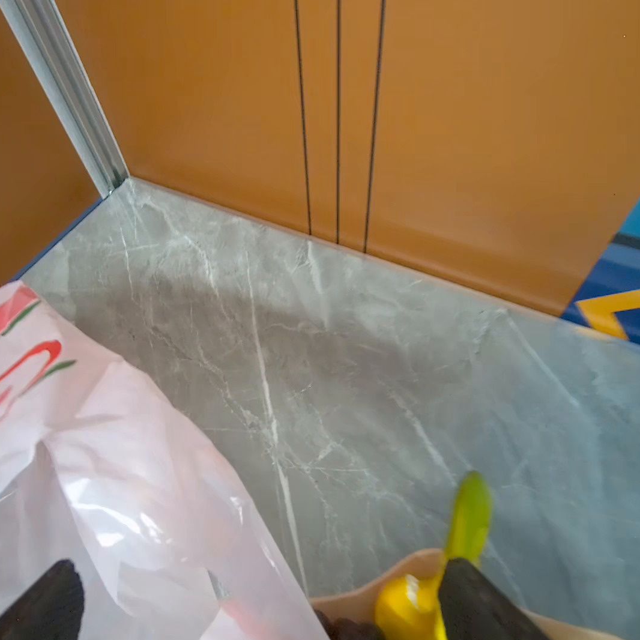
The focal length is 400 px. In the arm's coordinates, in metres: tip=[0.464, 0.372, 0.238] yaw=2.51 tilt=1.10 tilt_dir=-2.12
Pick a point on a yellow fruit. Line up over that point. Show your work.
Yellow fruit: pixel (409, 612)
Spot straight below the gripper: (318, 638)
Offset right in the picture ≈ 0.050 m
Offset up in the picture ≈ 0.007 m
Picture right, in the arm's axes = (cos(yaw), sin(yaw)) = (cos(2.51), sin(2.51)) = (-0.807, 0.590)
Picture up, in the arm's axes = (-sin(yaw), cos(yaw)) = (-0.590, -0.807)
Move = offset right · picture right + offset up · picture up = 0.050 · (-0.807, 0.590) + 0.007 · (-0.590, -0.807) = (-0.044, 0.024) m
New position = tip + move = (0.464, 0.372) + (-0.044, 0.024) = (0.420, 0.396) m
Length of the move = √((-0.044)² + 0.024²) = 0.050 m
Lined up before moving (within 0.02 m)? 0.050 ≥ 0.02, so no
